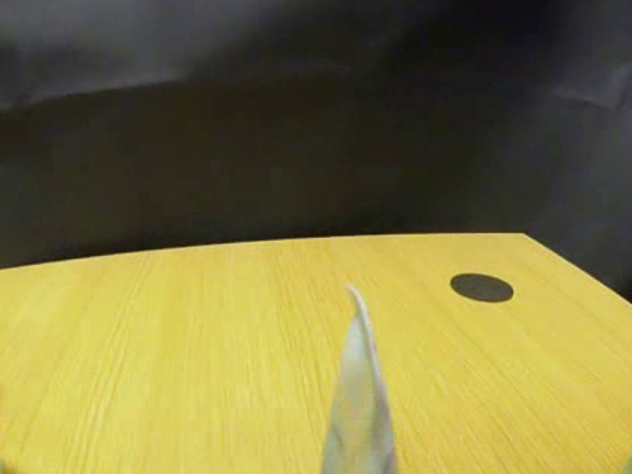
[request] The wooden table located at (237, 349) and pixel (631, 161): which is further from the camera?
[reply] Ranking the wooden table located at (237, 349) and pixel (631, 161) by depth, the farther comes out as pixel (631, 161).
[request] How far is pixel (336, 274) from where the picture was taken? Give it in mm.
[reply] From where the picture was taken, pixel (336, 274) is about 403 millimeters away.
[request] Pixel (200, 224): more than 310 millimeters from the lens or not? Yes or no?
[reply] Yes.
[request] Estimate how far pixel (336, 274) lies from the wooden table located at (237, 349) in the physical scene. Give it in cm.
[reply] The vector from the wooden table located at (237, 349) to pixel (336, 274) has a length of 14.0 centimeters.
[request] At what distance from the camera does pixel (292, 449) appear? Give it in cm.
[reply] From the viewpoint of this photo, pixel (292, 449) is 20.2 centimeters away.
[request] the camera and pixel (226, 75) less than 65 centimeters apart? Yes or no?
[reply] Yes.
